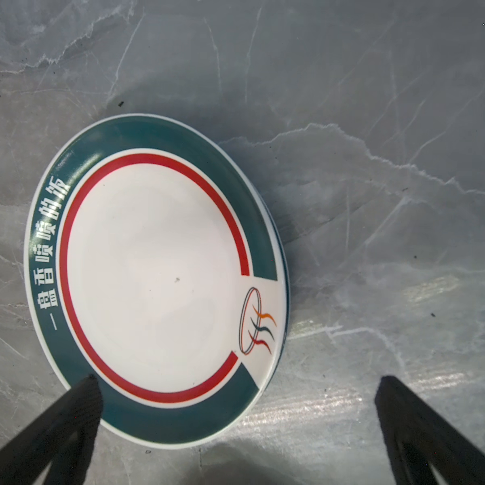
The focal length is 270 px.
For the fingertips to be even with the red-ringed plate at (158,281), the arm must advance 8 cm.
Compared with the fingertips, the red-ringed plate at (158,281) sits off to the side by 5 cm to the left.
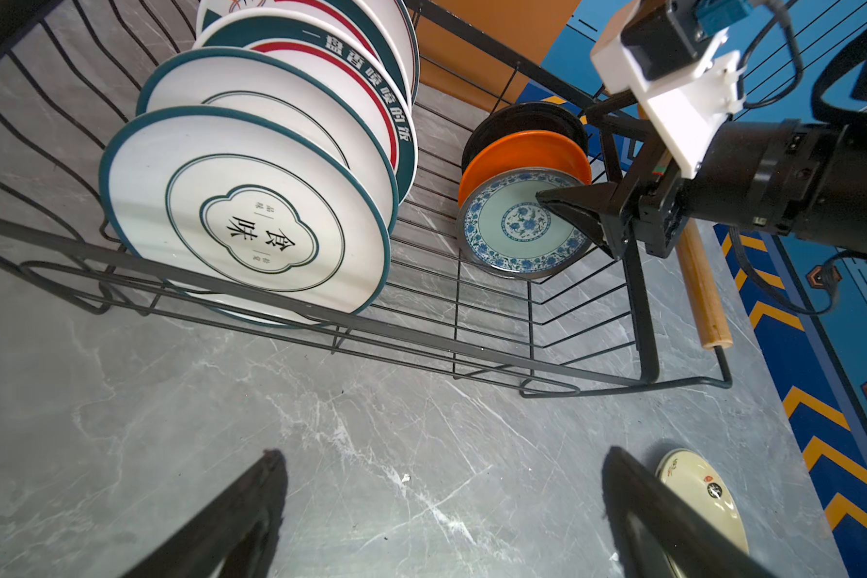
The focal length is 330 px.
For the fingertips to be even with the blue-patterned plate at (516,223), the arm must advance 29 cm.
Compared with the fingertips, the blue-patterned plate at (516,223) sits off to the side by 8 cm to the right.
